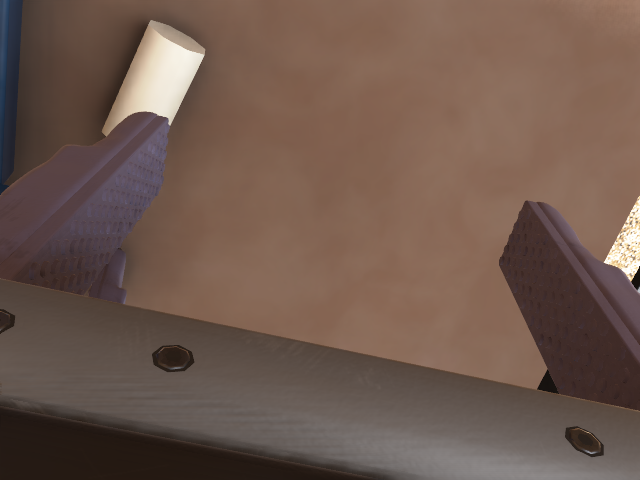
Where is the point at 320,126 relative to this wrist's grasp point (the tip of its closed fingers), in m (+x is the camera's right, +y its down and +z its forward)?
(-0.007, -0.040, 0.100)

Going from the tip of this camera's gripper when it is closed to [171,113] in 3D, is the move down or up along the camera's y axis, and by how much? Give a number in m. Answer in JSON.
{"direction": "up", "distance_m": 0.039}

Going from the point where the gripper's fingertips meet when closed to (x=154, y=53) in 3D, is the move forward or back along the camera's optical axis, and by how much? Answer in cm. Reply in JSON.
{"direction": "forward", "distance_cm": 4.7}

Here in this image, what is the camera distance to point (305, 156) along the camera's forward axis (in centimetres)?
29.0

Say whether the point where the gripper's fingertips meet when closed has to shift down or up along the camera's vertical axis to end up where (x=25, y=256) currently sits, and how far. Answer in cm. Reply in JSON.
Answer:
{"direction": "down", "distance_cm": 1.7}

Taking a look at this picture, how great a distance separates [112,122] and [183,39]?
46mm

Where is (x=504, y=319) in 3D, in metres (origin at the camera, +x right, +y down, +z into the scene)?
(0.113, 0.049, 0.361)

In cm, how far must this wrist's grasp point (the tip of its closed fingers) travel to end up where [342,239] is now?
13.1

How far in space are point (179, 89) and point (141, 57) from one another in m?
0.02

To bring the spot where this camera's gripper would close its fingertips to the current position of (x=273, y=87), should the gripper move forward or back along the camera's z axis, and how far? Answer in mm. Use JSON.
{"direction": "forward", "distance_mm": 87}

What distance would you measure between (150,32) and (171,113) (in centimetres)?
3.3

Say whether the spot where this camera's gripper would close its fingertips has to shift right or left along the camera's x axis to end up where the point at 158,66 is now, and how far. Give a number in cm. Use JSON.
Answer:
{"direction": "left", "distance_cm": 7.1}

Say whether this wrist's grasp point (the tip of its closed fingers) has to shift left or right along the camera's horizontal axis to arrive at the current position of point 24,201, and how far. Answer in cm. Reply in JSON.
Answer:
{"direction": "left", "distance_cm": 6.3}

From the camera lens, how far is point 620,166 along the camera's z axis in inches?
12.78

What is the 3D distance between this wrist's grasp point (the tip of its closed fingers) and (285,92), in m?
0.11

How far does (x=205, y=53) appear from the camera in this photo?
260 millimetres

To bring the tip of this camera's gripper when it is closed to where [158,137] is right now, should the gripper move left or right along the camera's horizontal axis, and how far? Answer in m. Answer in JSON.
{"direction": "left", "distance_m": 0.052}

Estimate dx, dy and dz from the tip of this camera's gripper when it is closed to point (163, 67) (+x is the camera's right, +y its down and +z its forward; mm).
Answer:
(-69, -54, 50)

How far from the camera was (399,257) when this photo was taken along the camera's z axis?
327 mm

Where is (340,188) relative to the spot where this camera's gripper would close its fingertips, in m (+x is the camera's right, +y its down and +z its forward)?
(0.004, -0.012, 0.116)
